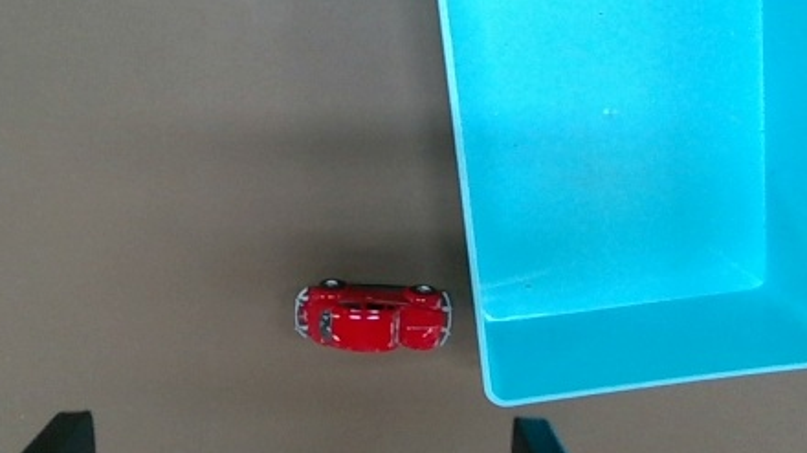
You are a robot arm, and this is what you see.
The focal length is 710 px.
### Turning the photo upside down by spinning it 180 degrees, on which side would the blue box at (659, 10) appear, left or right?
left

### Suppose the image is cut down the middle and the two halves trade places. Would the blue box at (659, 10) then sit in the left-hand half?
yes

